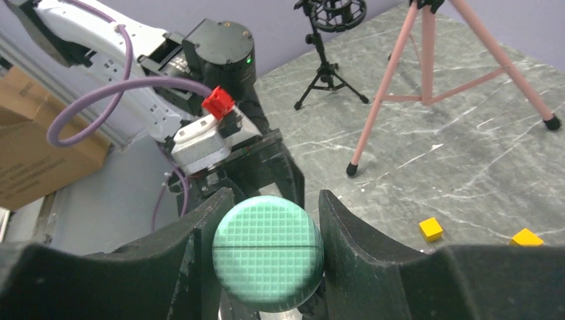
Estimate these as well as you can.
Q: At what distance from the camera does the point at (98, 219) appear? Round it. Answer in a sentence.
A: From the lens, the point at (98, 219) is about 75 centimetres away.
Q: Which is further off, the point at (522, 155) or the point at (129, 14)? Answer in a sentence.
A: Of the point at (522, 155) and the point at (129, 14), the camera is farther from the point at (129, 14).
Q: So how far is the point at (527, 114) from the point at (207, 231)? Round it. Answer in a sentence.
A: A straight line from the point at (527, 114) to the point at (207, 231) would be 64 centimetres long.
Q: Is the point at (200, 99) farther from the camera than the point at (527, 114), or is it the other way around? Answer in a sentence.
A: Between the point at (527, 114) and the point at (200, 99), the one that lies farther from the camera is the point at (527, 114).
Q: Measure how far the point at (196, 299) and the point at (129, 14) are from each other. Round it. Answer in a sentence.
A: Taking depth into account, the point at (196, 299) and the point at (129, 14) are 81 centimetres apart.
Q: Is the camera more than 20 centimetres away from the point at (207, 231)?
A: no
